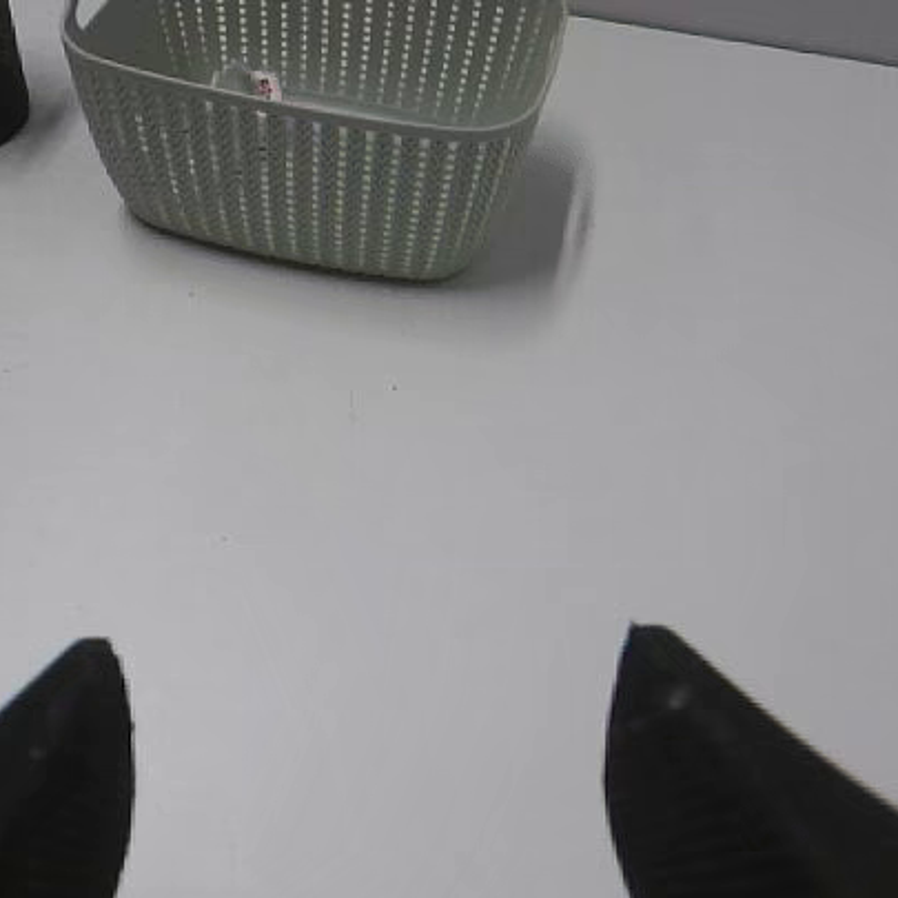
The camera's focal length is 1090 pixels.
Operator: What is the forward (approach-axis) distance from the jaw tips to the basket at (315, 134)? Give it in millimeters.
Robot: 358 millimeters.
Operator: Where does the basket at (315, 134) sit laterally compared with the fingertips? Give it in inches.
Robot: Left: 0.7 inches.
